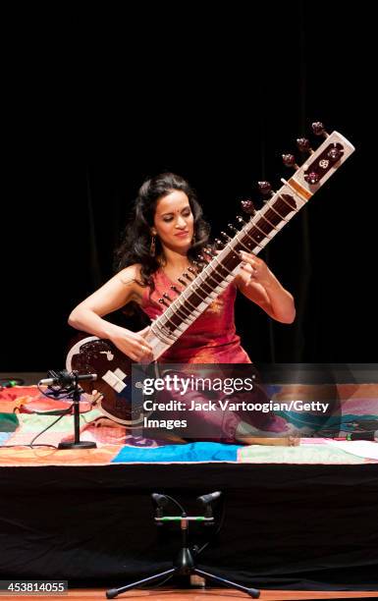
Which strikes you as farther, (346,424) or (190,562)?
(346,424)

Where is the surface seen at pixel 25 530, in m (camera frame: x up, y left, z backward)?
(-0.67, 0.48, -5.25)

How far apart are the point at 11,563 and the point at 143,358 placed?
938 millimetres

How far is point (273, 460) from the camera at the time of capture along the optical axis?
516 centimetres

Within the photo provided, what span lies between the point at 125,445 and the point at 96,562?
57cm

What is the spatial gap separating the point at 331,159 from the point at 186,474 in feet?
3.40

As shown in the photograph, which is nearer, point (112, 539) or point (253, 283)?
point (112, 539)

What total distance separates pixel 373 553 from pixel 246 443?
2.10 feet

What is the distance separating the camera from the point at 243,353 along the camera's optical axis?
629 centimetres

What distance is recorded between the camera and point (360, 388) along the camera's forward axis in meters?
6.88

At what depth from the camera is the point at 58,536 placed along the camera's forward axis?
5.23m

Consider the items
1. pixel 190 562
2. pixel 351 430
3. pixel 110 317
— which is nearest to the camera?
pixel 190 562

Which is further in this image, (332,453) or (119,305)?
(119,305)

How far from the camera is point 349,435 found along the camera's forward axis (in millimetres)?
5754

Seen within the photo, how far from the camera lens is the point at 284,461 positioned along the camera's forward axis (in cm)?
514

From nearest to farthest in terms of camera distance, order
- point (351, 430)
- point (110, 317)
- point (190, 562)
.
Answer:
point (190, 562) → point (351, 430) → point (110, 317)

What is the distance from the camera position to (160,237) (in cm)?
625

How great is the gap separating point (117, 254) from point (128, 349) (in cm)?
72

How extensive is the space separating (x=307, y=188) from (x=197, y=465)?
921mm

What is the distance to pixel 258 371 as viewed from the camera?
5.64 m

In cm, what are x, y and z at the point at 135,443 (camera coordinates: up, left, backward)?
(-45, 17, -567)

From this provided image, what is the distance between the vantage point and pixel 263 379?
223 inches

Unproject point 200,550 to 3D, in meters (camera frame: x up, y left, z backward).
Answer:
(-0.72, -0.03, -5.14)
